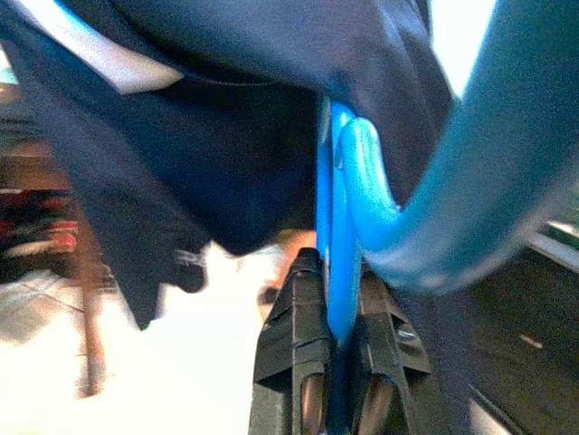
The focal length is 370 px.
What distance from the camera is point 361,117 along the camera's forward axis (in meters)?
0.088

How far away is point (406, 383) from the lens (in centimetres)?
6.1

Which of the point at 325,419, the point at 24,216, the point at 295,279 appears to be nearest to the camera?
the point at 325,419

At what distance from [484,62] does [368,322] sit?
0.158 ft

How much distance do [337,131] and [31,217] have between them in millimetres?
982

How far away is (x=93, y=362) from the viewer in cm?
85.4

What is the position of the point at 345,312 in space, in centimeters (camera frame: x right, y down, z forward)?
(1.1, 1.9, 7.0)

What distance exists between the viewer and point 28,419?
848mm

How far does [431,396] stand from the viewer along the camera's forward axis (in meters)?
0.063

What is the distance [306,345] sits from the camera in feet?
0.216

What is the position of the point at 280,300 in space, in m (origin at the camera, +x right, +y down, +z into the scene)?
(-0.002, 0.019, 0.080)

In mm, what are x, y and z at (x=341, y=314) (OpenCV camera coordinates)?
(10, 20, 70)

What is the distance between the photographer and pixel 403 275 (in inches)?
2.37

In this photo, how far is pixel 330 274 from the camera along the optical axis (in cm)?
7.0

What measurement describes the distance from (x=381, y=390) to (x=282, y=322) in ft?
0.071

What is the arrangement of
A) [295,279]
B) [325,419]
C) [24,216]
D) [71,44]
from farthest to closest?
1. [24,216]
2. [71,44]
3. [295,279]
4. [325,419]

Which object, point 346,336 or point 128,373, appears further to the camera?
point 128,373

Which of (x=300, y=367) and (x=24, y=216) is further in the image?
(x=24, y=216)

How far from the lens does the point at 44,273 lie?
2.715 ft

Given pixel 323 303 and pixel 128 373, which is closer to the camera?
pixel 323 303

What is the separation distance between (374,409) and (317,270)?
0.032 m

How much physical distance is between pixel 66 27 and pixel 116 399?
3.339 ft
